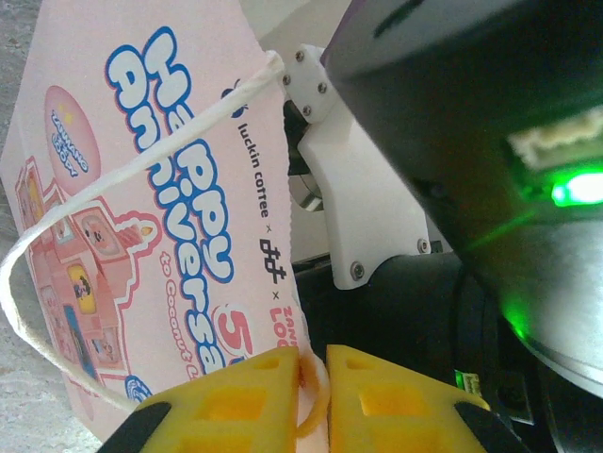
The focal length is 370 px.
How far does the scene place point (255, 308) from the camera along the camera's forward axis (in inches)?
3.80

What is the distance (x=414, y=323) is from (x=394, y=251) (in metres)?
0.04

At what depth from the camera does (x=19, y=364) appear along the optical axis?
0.28m

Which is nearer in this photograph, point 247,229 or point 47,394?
point 247,229

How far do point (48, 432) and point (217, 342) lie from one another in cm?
27.5

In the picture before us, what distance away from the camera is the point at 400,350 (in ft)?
0.34

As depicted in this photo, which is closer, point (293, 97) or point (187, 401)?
point (187, 401)

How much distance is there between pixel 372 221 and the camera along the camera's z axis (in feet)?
0.42

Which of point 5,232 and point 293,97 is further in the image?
point 5,232

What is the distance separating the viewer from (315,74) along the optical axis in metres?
0.12

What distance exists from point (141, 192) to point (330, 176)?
64 mm

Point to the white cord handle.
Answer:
[121,174]

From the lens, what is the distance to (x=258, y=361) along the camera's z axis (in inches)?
3.12

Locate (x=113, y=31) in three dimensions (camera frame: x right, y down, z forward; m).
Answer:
(-0.061, -0.062, 0.116)

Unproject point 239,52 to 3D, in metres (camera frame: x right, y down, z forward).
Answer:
(-0.015, -0.040, 0.085)

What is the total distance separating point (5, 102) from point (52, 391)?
238 millimetres

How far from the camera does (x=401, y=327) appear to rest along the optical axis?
104 millimetres

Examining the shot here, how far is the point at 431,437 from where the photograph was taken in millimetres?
57
